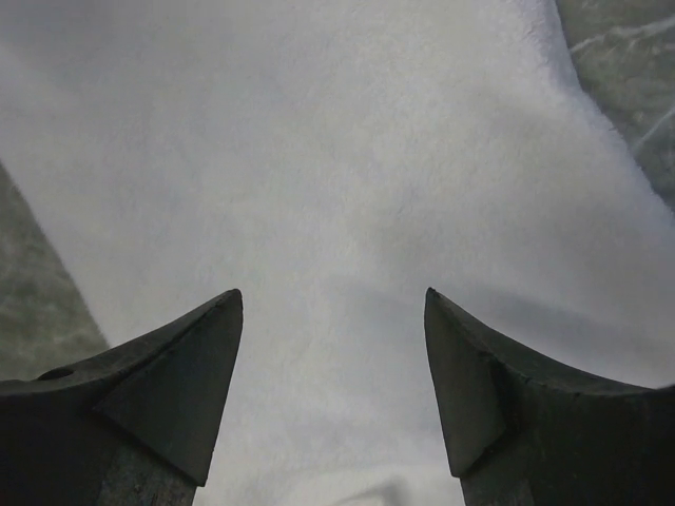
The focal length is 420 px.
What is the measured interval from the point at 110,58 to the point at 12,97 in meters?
0.08

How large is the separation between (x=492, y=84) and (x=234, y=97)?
5.24 inches

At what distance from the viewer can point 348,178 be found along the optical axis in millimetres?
218

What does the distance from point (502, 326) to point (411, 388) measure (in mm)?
62

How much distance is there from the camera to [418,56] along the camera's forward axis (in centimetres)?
19.7

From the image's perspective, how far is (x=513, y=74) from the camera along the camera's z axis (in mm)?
188

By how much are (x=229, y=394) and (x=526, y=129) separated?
233mm

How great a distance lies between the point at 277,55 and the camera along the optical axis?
214 millimetres

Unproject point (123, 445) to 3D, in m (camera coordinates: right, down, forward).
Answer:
(-0.039, 0.034, 0.072)

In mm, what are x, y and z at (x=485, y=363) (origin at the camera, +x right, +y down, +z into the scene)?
(28, 23, 84)

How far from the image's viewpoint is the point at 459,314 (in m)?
0.12

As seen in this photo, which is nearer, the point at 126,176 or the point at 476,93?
the point at 476,93

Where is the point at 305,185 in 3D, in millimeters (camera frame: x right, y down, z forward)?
(-22, -36, 225)

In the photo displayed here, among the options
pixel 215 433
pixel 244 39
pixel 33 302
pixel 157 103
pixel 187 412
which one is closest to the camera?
pixel 187 412

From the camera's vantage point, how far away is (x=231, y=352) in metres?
0.13

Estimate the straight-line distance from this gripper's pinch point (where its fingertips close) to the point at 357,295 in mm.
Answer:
83

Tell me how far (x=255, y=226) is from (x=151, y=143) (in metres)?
0.08

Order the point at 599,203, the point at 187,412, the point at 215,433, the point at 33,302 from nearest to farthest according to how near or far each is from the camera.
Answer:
the point at 187,412 < the point at 215,433 < the point at 599,203 < the point at 33,302

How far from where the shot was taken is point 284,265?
239mm

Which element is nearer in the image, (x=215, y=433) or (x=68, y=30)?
(x=215, y=433)

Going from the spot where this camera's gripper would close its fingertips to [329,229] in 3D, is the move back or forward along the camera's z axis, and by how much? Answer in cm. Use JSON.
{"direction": "forward", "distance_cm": 7.8}

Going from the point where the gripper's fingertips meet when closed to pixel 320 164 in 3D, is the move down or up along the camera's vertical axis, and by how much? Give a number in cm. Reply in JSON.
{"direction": "up", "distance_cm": 6.4}

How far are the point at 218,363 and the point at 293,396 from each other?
0.481ft

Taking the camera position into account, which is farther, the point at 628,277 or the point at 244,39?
the point at 244,39

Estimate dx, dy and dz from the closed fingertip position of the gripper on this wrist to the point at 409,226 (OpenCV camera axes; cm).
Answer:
(3.8, -3.2, 6.6)

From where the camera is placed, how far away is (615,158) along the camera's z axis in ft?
0.60

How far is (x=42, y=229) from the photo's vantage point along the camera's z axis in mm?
281
